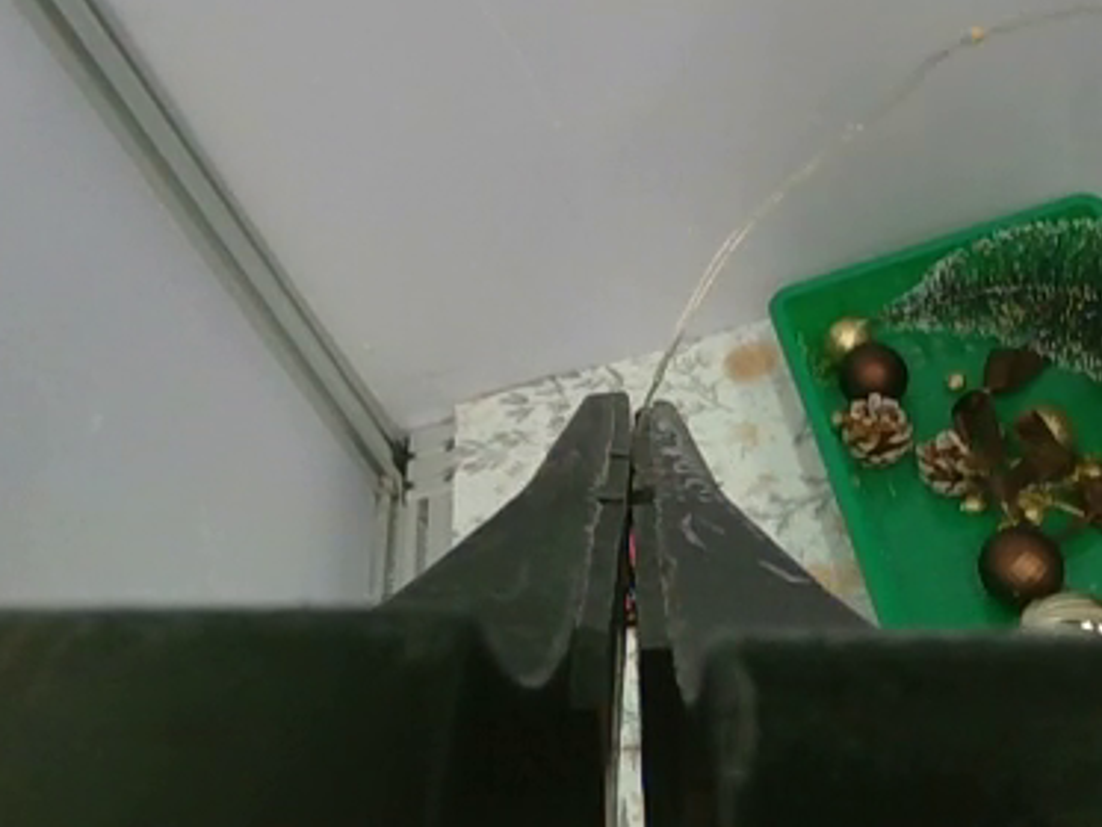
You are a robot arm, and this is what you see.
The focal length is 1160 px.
(1) When the wrist drifts right in the image from above the gold ball @ (849, 332), is it going away from or toward the brown ball @ (1017, 562)?
Solution: Toward
(2) Numbering the items starting from the image's right edge, which gets number 1, the gold ball @ (849, 332) or the brown ball @ (1017, 562)?
Solution: The brown ball
